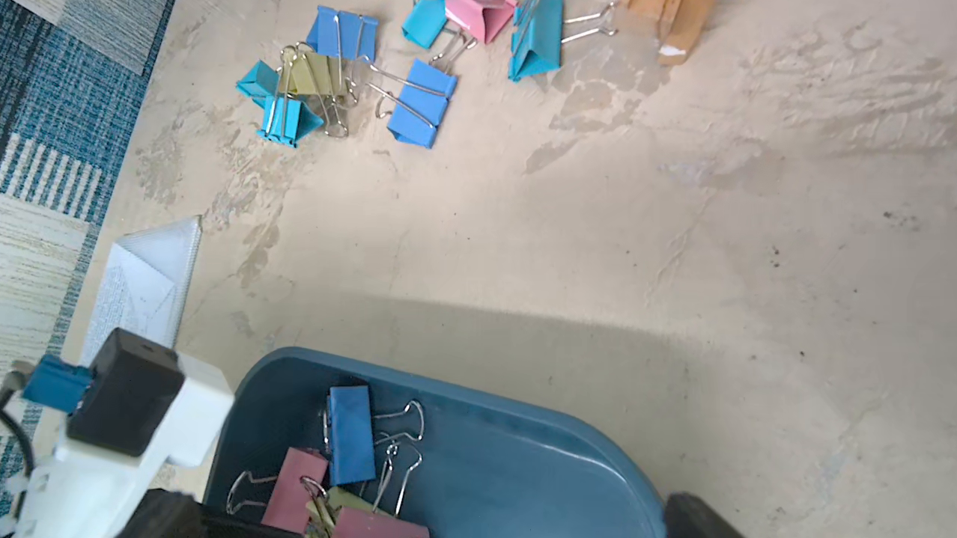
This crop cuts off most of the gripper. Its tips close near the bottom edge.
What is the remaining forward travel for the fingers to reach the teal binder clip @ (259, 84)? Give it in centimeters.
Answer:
36.6cm
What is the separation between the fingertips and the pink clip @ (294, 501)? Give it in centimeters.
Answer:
23.2cm
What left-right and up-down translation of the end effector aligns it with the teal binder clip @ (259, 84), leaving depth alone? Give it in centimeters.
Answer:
14.3cm to the left; 0.9cm up
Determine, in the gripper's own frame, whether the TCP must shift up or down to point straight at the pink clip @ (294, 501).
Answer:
down
